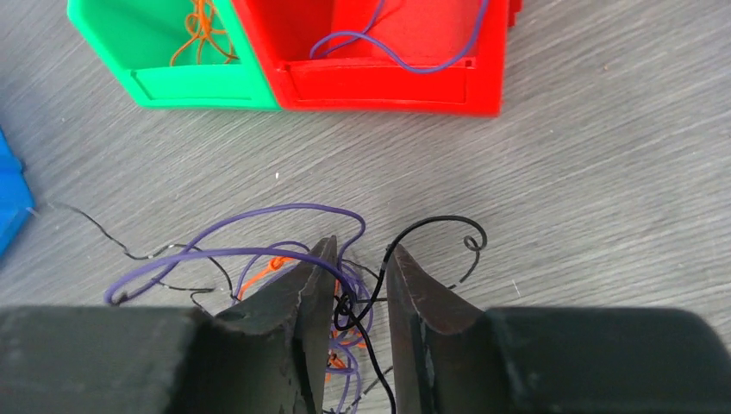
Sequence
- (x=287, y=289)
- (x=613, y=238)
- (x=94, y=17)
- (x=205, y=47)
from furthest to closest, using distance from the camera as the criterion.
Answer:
1. (x=205, y=47)
2. (x=94, y=17)
3. (x=613, y=238)
4. (x=287, y=289)

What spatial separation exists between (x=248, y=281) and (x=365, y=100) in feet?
0.478

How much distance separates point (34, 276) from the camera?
0.354 metres

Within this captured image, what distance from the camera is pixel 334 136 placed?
0.232 meters

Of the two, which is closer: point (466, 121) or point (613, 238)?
point (613, 238)

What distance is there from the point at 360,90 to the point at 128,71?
0.163 meters

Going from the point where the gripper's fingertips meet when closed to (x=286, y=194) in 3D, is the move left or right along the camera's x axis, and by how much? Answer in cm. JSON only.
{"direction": "left", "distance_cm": 5.0}

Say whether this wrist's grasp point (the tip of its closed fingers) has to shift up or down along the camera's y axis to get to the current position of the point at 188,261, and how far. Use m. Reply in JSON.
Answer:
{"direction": "down", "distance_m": 0.023}

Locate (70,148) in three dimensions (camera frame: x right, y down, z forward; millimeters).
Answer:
(-274, -55, 339)

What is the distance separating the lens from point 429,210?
20.8cm

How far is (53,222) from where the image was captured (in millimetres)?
345

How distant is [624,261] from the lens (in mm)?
171

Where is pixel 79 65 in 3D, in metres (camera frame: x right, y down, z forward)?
(-0.264, -0.131, 0.338)

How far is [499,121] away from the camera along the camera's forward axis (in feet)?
0.640

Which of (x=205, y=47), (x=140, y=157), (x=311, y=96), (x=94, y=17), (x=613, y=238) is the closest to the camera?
(x=613, y=238)

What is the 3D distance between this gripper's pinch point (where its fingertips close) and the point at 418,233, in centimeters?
6.8

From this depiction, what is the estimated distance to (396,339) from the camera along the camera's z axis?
104 millimetres

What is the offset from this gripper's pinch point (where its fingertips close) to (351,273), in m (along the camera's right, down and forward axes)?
(-0.007, 0.023, 0.076)

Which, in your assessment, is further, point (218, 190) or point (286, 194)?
point (218, 190)

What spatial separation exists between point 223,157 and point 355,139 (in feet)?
0.342

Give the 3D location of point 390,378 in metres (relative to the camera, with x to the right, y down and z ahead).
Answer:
(0.013, 0.097, 0.213)

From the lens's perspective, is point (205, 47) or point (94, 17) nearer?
point (94, 17)

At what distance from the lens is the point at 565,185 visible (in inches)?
7.16

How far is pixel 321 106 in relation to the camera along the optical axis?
7.95 inches

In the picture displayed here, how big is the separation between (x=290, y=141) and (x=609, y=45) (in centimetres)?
18.4

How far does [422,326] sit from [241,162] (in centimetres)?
22.3

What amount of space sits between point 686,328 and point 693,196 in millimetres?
172
